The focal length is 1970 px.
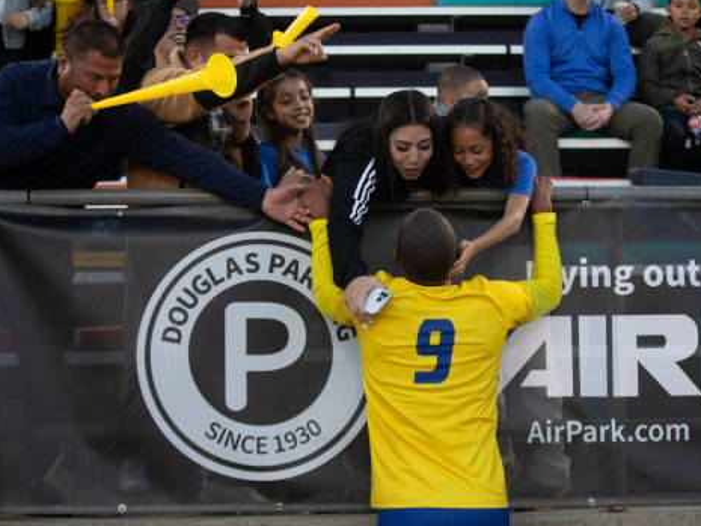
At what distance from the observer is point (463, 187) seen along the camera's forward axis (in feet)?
25.1

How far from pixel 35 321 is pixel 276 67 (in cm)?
133

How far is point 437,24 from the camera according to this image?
17415mm

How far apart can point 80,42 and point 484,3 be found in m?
10.1

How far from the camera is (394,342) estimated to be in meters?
6.71

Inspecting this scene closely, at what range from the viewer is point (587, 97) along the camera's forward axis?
44.4 feet

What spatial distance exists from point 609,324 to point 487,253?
1.79ft

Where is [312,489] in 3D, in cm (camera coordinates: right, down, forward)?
(-14, 86, 750)

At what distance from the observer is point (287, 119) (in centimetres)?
909

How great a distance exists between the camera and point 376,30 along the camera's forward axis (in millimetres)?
17690

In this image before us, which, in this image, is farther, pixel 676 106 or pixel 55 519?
pixel 676 106

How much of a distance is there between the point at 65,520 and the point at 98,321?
2.50 feet

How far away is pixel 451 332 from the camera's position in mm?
6709

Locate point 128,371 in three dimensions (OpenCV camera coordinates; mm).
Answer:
(-837, 410, 7448)

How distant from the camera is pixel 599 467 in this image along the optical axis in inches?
299

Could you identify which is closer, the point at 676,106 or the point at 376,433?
the point at 376,433

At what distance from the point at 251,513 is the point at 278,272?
0.93 metres

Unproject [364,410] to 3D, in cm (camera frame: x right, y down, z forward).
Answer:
(5, 56, 748)

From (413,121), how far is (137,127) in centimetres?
119

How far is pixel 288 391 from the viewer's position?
749cm

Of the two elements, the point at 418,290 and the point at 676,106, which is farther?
the point at 676,106
